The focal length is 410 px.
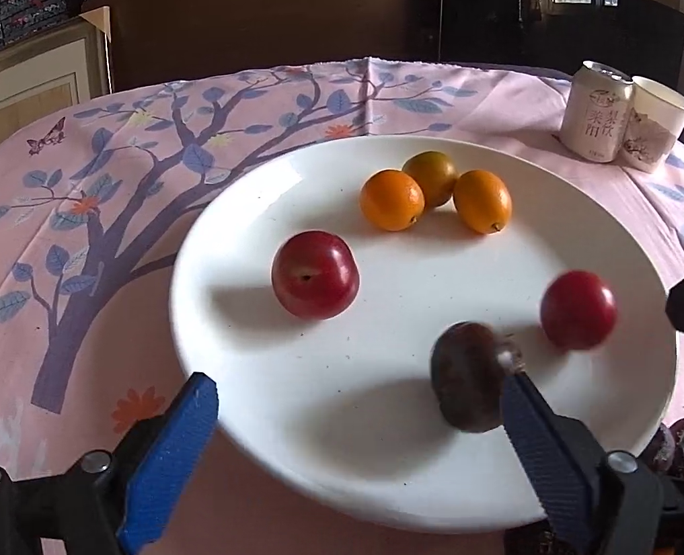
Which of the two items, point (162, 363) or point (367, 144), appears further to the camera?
point (367, 144)

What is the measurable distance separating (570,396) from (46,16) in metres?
1.374

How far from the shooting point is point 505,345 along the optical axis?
0.144 metres

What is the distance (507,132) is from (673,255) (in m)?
0.199

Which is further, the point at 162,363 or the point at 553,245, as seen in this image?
the point at 553,245

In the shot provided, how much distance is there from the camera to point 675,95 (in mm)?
291

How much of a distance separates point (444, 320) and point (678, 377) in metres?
0.147

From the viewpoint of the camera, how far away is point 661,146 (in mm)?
300

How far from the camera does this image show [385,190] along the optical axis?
0.228 metres

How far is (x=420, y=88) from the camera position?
426 millimetres

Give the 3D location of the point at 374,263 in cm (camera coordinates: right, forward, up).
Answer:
(1.8, 22.8, 0.8)

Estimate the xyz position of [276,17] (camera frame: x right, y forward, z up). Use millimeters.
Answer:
(-170, 881, 650)

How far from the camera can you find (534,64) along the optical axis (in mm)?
971

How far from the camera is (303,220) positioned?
24.8 centimetres

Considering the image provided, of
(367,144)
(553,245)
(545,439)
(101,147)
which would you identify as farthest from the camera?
(101,147)

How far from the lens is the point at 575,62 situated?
0.967 m

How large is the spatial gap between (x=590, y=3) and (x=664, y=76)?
426mm
